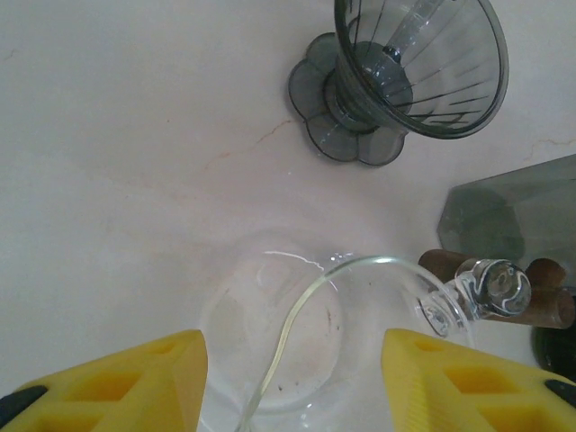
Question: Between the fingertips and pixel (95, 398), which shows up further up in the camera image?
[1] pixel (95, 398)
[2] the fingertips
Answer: 2

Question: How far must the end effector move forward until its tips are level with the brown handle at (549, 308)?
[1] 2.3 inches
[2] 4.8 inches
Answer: 1

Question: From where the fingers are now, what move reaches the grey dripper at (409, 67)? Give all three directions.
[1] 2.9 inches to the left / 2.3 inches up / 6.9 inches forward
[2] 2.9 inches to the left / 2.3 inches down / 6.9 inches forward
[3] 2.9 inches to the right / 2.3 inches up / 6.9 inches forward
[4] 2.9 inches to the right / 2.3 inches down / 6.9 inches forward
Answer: 3

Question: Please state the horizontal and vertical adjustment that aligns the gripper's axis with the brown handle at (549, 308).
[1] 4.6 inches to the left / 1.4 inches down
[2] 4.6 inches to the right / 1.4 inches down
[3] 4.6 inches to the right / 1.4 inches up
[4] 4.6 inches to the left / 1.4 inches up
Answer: 2

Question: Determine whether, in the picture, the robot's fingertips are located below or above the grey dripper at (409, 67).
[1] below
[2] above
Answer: 1

